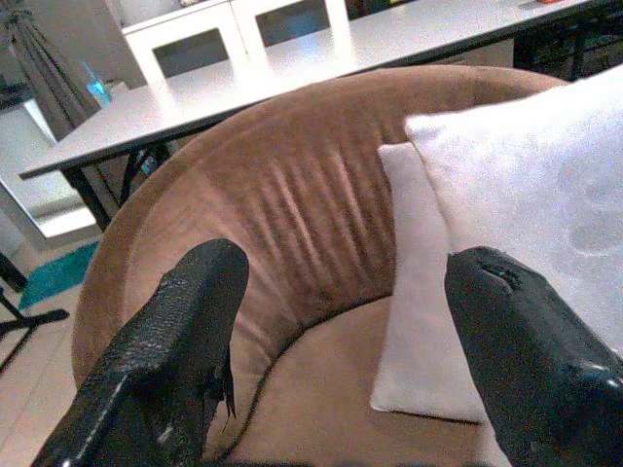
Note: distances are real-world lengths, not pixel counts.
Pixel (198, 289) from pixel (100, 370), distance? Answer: About 20 mm.
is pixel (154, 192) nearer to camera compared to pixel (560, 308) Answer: Nope.
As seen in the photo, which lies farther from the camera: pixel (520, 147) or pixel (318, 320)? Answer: Pixel (318, 320).
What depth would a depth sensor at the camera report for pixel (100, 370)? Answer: About 59 mm.
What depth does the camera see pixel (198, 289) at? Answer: About 73 mm.
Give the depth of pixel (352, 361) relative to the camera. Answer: About 631 mm.
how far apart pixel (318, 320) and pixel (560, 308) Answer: About 685 mm.
